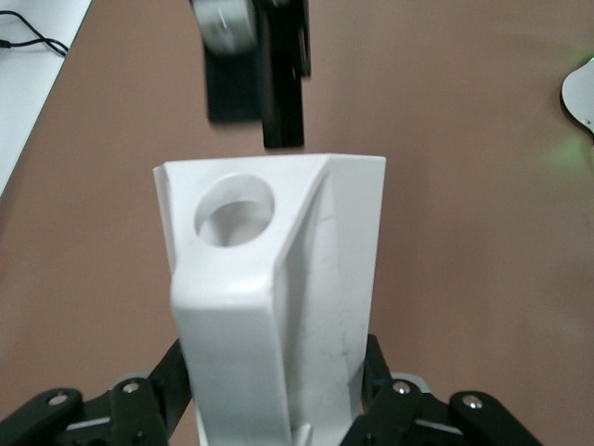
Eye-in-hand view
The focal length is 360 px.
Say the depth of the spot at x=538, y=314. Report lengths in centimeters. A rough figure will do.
55 cm
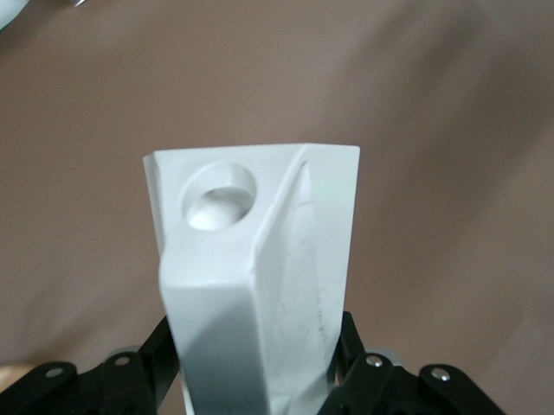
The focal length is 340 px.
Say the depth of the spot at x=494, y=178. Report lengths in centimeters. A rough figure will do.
56 cm
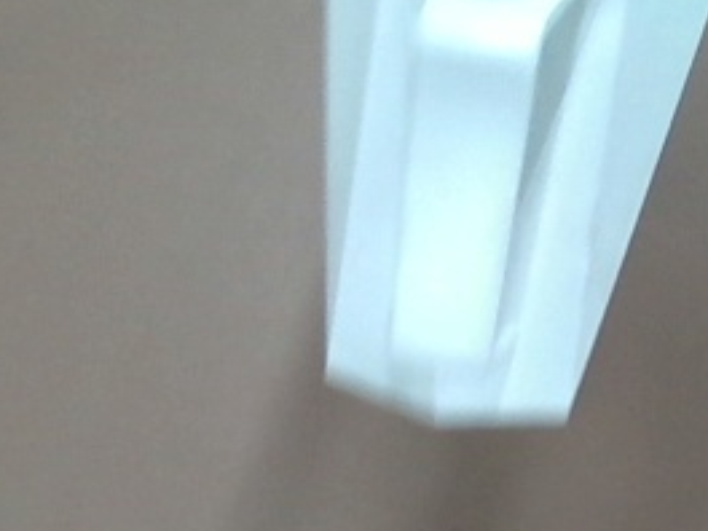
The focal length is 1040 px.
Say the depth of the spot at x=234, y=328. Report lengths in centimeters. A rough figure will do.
62 cm
